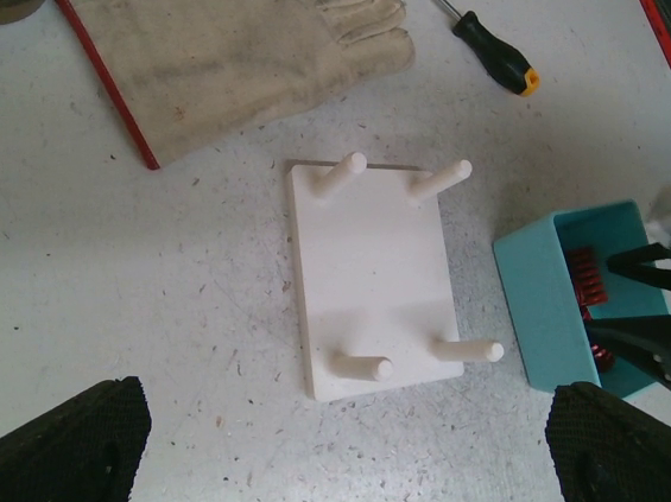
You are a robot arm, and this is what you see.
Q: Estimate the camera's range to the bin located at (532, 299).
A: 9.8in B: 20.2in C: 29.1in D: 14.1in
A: D
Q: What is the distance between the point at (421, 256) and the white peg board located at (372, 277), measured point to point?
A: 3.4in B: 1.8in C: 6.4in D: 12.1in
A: B
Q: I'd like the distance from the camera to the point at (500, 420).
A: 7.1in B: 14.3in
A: B
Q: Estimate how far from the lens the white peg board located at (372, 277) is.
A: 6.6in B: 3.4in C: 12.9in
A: C
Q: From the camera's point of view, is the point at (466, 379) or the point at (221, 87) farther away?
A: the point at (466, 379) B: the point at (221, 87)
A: A
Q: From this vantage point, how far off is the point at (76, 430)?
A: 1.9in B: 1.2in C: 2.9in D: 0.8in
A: C
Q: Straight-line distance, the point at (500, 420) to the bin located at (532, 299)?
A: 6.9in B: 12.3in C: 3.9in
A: C
